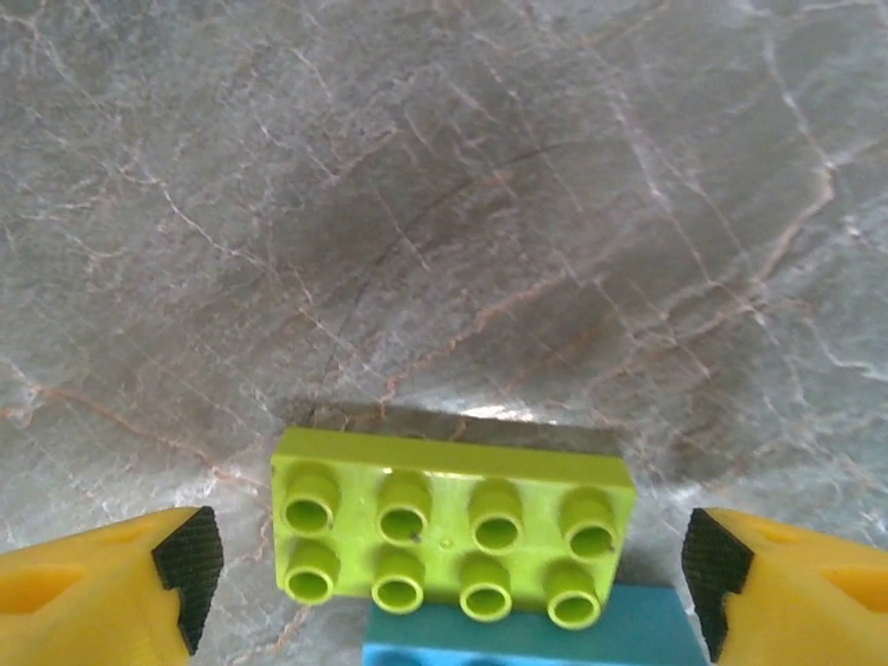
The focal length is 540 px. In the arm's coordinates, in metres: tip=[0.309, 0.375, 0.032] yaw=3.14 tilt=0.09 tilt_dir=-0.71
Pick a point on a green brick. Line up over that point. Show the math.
Green brick: at (398, 521)
Spot straight below the gripper: (452, 521)
Offset right in the image ≈ -0.010 m
Offset up in the image ≈ 0.000 m
Image right, in the arm's axes = (cos(yaw), sin(yaw)) = (cos(3.14), sin(3.14)) = (-1.000, 0.002)
Image up, in the arm's axes = (-sin(yaw), cos(yaw)) = (-0.002, -1.000)
Move = offset right × image right + offset up × image up = -0.010 × (-1.000, 0.002) + 0.000 × (-0.002, -1.000) = (0.010, 0.000) m
New position = tip + move = (0.309, 0.375) + (0.010, 0.000) = (0.319, 0.375) m
Distance to move = √(0.010² + 0.000²) = 0.010 m
Lined up to begin with (within 0.02 m)? 0.010 < 0.02, so yes
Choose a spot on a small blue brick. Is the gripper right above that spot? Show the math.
Small blue brick: at (643, 630)
Spot straight below the gripper: (452, 521)
Offset right in the image ≈ 0.036 m
Offset up in the image ≈ -0.025 m
Image right, in the arm's axes = (cos(yaw), sin(yaw)) = (cos(3.14), sin(3.14)) = (-1.000, 0.002)
Image up, in the arm's axes = (-sin(yaw), cos(yaw)) = (-0.002, -1.000)
Move = offset right × image right + offset up × image up = 0.036 × (-1.000, 0.002) + (-0.025) × (-0.002, -1.000) = (-0.036, 0.025) m
New position = tip + move = (0.309, 0.375) + (-0.036, 0.025) = (0.273, 0.400) m
Distance to move = √((-0.036)² + 0.025²) = 0.044 m
Lined up (within 0.02 m)? 0.044 ≥ 0.02, so no
